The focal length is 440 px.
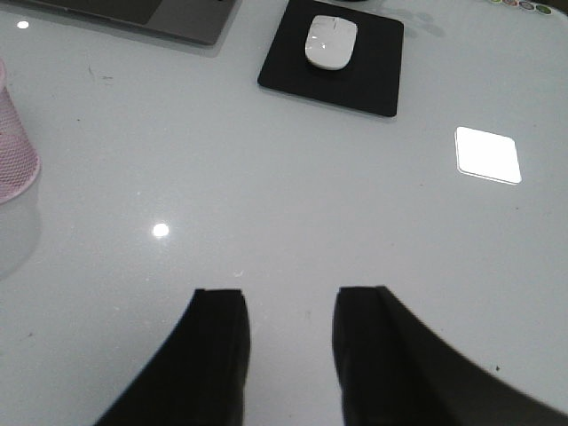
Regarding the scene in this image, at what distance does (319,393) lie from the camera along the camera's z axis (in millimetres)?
310

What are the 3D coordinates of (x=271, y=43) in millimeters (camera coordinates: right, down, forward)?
(-13, -202, 555)

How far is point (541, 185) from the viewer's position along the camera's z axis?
1.522 feet

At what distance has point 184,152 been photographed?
42.6 cm

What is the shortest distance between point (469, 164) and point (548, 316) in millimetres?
169

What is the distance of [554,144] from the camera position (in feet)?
1.666

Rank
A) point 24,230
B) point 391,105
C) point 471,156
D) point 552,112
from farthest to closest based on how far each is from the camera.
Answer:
point 552,112 > point 391,105 > point 471,156 > point 24,230

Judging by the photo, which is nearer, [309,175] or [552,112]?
[309,175]

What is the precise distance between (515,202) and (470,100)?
0.155 m

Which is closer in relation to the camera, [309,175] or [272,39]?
[309,175]

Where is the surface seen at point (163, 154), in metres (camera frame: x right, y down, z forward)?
(-0.113, -0.046, 0.421)

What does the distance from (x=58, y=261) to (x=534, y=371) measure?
379 millimetres

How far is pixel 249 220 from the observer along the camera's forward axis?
38.9cm

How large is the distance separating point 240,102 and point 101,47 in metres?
0.174

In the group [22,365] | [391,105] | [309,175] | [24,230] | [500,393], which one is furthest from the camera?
[391,105]

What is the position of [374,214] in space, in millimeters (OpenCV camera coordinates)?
(88, 11, 412)

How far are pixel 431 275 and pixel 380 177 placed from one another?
0.364ft

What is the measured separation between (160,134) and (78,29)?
19.5 cm

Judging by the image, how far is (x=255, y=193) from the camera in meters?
0.408

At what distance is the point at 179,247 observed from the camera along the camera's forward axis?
0.364 m

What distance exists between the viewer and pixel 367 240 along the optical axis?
39.3cm

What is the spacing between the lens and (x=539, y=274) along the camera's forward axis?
0.396 metres
